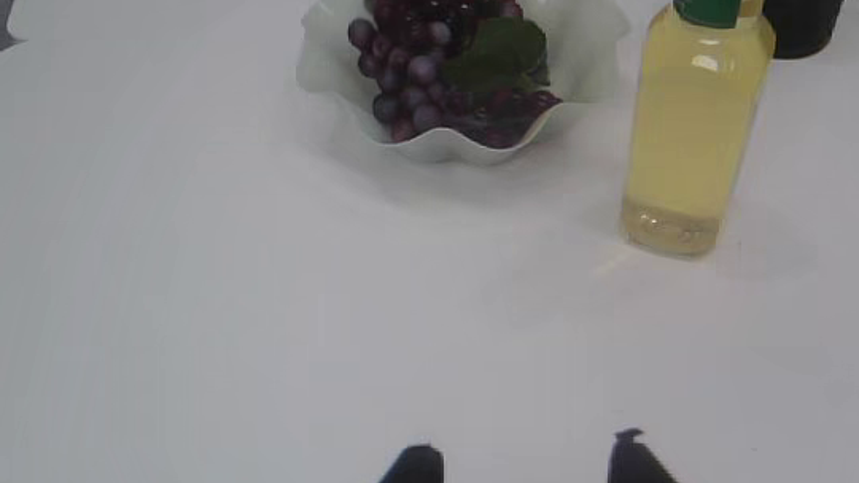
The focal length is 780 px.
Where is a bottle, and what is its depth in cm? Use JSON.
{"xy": [708, 50], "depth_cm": 35.9}
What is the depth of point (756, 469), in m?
0.38
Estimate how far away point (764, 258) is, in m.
0.46
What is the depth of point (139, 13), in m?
0.63
